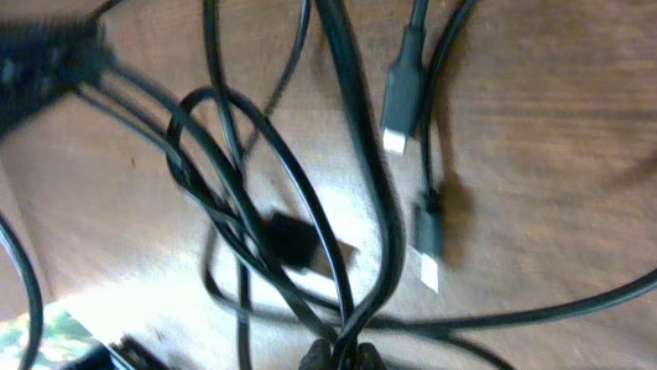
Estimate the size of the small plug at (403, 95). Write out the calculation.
True size ≈ 4.3 cm
Opposite edges: (394, 151), (415, 26)
Size in the image = √((415 − 394)² + (151 − 26)²) = 127 px
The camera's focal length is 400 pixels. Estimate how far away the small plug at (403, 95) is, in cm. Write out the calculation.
Depth = focal length × true size / size in the image = 400 × 4.3 / 127 = 13.5 cm
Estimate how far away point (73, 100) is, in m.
0.351
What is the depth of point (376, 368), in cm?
7.7
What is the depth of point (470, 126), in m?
0.129
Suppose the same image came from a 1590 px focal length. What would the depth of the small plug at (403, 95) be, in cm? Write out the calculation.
Depth = focal length × true size / size in the image = 1590 × 4.3 / 127 = 53.8 cm
